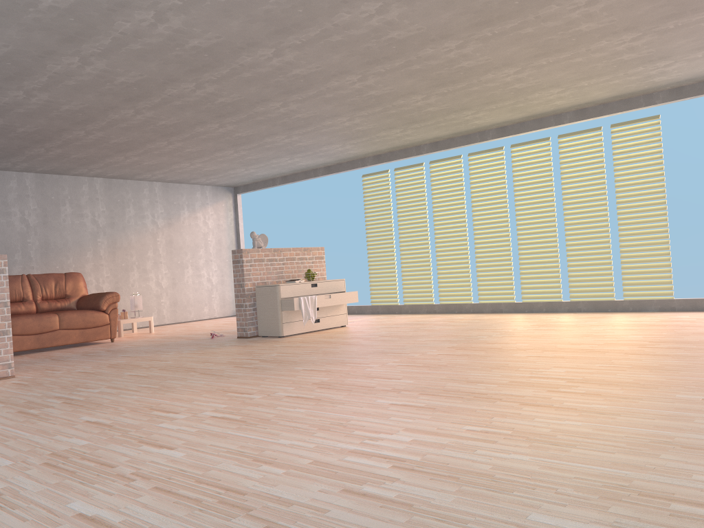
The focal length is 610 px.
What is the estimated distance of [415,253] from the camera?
29.8ft

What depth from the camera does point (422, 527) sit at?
1654 millimetres

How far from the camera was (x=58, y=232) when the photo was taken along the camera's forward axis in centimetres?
917

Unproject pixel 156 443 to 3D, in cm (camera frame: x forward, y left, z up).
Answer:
(272, 87, -80)

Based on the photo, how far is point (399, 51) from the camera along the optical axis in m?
5.00

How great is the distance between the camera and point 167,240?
10580 millimetres

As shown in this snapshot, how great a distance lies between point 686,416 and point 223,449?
194 centimetres

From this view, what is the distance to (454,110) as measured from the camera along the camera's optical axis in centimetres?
703

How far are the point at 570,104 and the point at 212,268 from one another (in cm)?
687

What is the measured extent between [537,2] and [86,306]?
21.5 feet

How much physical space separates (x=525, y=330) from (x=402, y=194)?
372cm

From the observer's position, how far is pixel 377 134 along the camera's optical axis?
26.2ft

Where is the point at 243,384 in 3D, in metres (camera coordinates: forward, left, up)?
(4.08, 0.72, -0.81)

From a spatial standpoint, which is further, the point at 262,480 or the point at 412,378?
the point at 412,378

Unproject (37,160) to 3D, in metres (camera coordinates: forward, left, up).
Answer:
(8.13, 4.19, 1.38)

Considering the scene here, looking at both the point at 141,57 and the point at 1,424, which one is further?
the point at 141,57

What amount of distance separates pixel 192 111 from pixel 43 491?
15.8ft

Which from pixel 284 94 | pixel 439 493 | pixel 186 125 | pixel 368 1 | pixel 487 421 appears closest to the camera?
pixel 439 493

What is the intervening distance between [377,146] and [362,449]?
22.5 feet

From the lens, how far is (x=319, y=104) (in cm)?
637

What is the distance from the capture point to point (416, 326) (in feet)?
23.7

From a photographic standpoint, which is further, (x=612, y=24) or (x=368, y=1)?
(x=612, y=24)

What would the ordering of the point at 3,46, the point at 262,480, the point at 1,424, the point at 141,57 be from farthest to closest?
1. the point at 141,57
2. the point at 3,46
3. the point at 1,424
4. the point at 262,480
